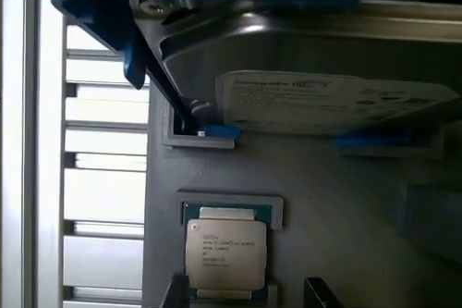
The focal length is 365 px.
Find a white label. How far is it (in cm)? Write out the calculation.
Location: (329, 100)
Edge pixels: (219, 99), (425, 109)
Size in the image = sqrt((425 - 219)^2 + (109 - 99)^2) = 206 px
True size: about 6.1 cm
Depth = focal length * true size / size in the image = 365 * 6.1 / 206 = 10.8 cm
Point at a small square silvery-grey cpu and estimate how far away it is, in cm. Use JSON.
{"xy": [226, 253], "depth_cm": 18.5}
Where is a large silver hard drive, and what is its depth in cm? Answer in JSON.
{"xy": [292, 50], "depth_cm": 6.2}
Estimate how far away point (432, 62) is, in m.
0.064
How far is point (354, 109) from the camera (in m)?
0.113
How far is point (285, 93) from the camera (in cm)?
9.7
